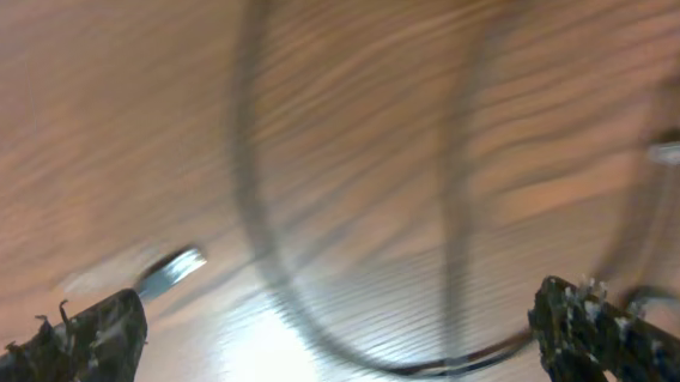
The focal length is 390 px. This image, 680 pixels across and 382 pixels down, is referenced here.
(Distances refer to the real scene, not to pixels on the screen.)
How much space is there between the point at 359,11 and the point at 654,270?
0.228m

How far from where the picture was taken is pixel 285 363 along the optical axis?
0.827 ft

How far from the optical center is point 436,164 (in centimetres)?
22.6

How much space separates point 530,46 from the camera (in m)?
0.213

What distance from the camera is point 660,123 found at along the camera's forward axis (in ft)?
0.716

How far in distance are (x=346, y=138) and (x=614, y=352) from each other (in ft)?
0.561

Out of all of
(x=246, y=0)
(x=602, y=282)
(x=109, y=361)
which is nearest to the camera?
(x=109, y=361)

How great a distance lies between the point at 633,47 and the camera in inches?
8.32

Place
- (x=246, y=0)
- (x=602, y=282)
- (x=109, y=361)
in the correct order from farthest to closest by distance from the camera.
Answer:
(x=602, y=282) → (x=246, y=0) → (x=109, y=361)

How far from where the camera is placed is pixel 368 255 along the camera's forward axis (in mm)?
237

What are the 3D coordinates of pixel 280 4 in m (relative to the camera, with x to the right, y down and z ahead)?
(-0.033, -0.104, 0.212)

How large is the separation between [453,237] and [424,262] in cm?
2.3

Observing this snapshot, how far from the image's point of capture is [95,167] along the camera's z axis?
23.2 centimetres

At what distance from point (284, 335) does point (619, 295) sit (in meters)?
0.205

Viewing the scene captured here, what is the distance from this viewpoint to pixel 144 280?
0.245 meters

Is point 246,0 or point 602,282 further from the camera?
point 602,282

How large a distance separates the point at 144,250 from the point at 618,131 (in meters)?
0.289

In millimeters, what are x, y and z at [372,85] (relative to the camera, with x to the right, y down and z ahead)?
(19, -60, 219)

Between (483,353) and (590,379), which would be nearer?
(590,379)

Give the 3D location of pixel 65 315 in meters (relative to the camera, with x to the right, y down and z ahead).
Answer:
(-0.181, 0.082, 0.251)

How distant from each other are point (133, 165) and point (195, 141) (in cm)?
4.2

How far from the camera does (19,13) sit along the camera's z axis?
0.711 ft

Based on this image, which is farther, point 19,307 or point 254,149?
point 19,307
